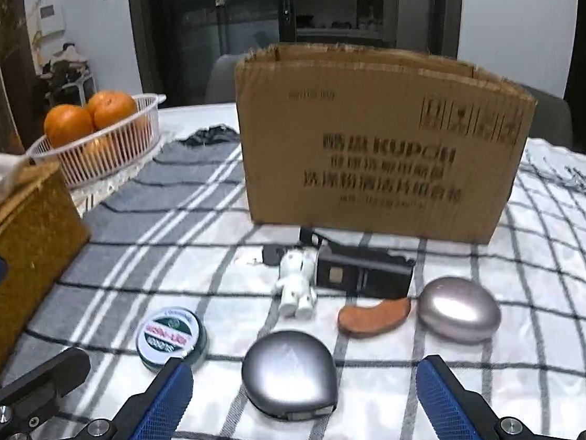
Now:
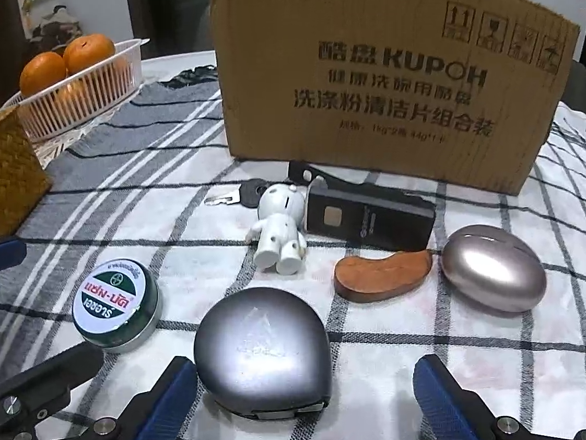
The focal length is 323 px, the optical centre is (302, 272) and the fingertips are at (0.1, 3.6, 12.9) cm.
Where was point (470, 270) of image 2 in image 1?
[438, 313]
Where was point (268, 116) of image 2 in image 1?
[283, 191]
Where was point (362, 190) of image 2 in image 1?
[357, 254]
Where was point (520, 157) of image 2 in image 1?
[487, 214]
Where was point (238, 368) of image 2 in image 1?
[274, 385]
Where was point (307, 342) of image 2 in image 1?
[321, 367]
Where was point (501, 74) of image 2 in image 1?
[467, 152]
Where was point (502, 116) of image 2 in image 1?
[469, 184]
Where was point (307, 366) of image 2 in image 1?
[322, 383]
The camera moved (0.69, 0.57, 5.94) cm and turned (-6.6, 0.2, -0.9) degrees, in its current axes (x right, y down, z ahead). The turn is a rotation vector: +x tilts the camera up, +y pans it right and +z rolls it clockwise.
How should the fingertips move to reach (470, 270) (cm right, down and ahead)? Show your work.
In image 1: (438, 313)
Lens distortion: too large to triangulate
Depth by eye ≈ 14.2 cm
Right of the camera ≈ 8.2 cm
Down from the camera ≈ -0.1 cm
From the fingertips = (right, down, depth) - fingertips = (8.2, -0.1, 14.2) - (0.1, 3.6, 12.9) = (8.1, -3.7, 1.3) cm
Between the fingers? no
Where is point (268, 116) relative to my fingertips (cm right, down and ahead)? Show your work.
In image 1: (283, 191)
Lens distortion: too large to triangulate
Depth by eye ≈ 19.8 cm
Right of the camera ≈ -2.3 cm
Down from the camera ≈ -10.5 cm
From the fingertips = (right, down, depth) - fingertips = (-2.3, -10.5, 19.8) - (0.1, 3.6, 12.9) = (-2.4, -14.1, 6.9) cm
Between the fingers? no
